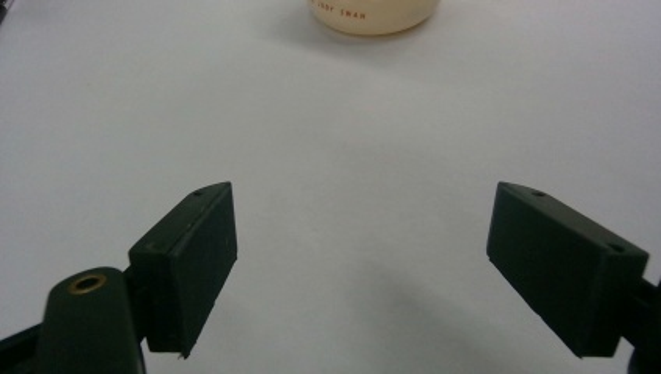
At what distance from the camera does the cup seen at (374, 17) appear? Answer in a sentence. The distance between the lens and the cup seen at (374, 17) is 22.5 centimeters.
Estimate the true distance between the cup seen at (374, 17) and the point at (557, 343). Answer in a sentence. The segment joining the cup seen at (374, 17) and the point at (557, 343) has a length of 20.5 centimeters.
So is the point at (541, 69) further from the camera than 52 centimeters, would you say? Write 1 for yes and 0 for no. 0
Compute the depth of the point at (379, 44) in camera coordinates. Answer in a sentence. From the lens, the point at (379, 44) is about 23.8 centimeters away.
